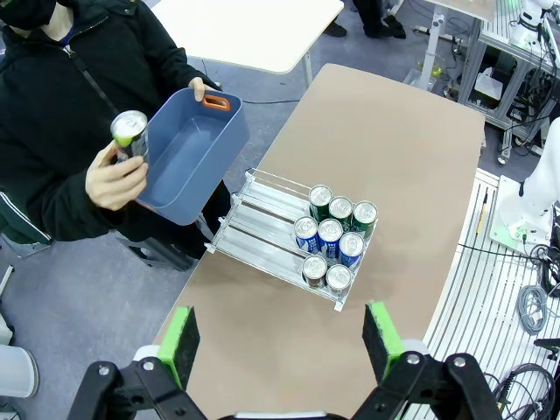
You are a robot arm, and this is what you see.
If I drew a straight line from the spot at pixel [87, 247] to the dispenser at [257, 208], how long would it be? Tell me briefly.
They're about 1.73 m apart.
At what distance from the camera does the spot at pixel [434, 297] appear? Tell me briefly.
The spot at pixel [434, 297] sits about 0.68 m away.
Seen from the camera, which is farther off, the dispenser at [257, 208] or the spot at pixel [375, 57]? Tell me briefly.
The spot at pixel [375, 57] lies farther out.
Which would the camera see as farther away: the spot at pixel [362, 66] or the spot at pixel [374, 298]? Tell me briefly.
I'd go with the spot at pixel [362, 66].
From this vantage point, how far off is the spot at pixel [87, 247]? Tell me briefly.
Somewhere near 1.94 m.
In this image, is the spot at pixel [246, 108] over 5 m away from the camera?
no
